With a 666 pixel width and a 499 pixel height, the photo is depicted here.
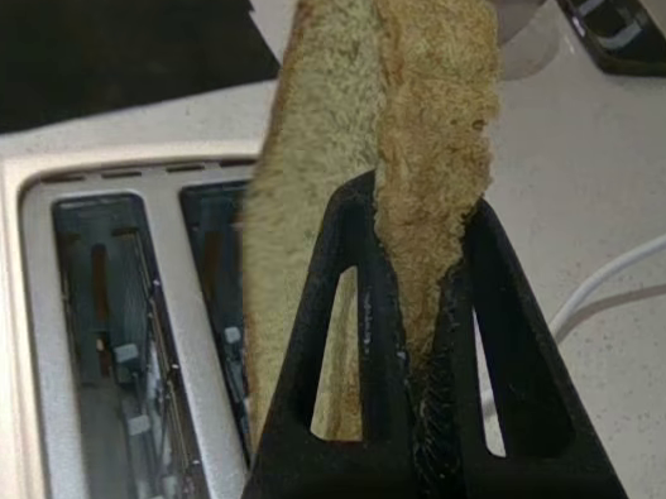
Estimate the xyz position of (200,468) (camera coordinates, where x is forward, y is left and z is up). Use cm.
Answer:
(21.6, 3.5, -5.8)

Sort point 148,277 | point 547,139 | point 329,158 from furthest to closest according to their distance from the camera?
point 547,139 > point 148,277 > point 329,158

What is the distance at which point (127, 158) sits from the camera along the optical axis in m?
0.282

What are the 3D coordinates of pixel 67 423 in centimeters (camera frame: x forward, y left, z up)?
(21.7, 7.1, -4.7)

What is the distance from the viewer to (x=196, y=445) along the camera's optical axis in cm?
22.0

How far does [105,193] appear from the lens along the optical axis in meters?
0.271

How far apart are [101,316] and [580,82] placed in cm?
51.7

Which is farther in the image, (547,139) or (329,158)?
(547,139)

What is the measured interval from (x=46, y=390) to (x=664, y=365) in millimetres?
385

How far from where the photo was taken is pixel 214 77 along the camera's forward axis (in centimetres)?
55.4

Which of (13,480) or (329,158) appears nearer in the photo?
(329,158)

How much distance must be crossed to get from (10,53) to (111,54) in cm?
6.4

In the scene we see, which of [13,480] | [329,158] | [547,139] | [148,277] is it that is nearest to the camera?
[329,158]

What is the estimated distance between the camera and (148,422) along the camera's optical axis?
0.222m

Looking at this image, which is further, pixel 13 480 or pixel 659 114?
pixel 659 114

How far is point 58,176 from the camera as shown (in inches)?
10.62

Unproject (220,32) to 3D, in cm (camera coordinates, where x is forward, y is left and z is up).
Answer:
(58.3, 8.1, 15.7)

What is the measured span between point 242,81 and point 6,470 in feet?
1.288

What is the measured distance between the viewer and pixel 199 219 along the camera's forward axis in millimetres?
274

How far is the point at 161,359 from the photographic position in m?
0.236

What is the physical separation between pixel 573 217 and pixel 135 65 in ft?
1.025

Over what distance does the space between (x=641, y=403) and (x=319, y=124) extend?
38.6 centimetres

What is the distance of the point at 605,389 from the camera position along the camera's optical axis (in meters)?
0.467
